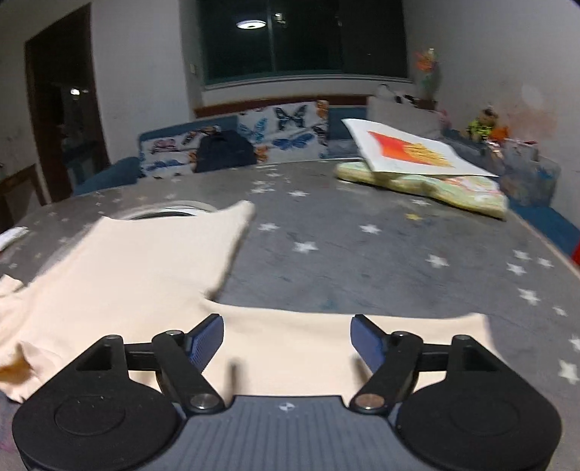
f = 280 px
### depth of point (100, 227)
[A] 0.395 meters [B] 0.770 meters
[A]

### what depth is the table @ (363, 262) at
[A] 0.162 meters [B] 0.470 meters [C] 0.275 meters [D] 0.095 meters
[C]

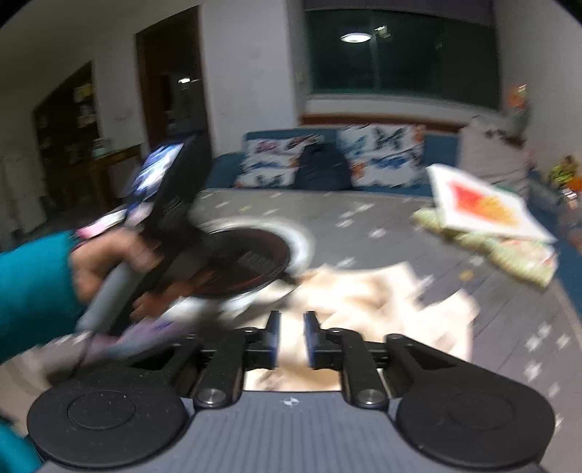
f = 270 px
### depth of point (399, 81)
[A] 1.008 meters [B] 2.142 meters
[B]

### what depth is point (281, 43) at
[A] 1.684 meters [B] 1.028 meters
[A]

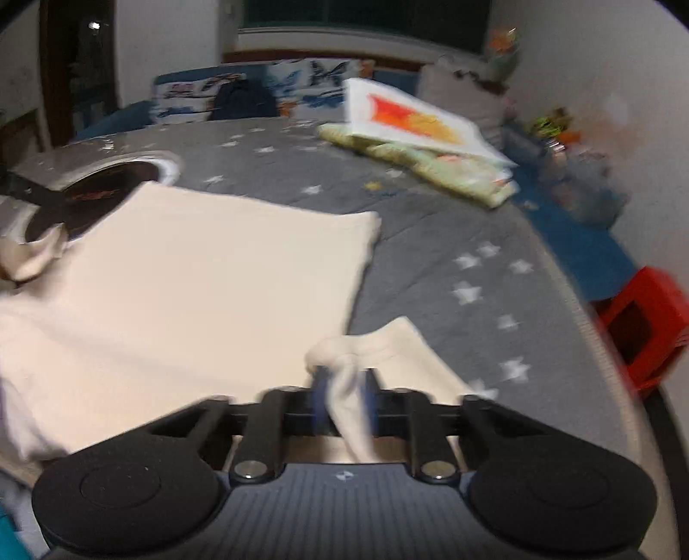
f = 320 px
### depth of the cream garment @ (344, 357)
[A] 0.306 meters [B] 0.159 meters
[B]

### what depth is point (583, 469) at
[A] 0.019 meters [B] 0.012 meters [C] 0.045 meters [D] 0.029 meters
[C]

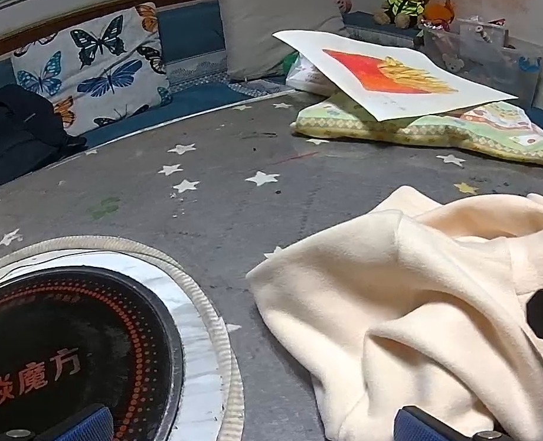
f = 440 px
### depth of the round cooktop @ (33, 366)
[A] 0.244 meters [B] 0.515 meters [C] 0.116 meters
[A]

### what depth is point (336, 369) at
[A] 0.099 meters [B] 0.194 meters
[B]

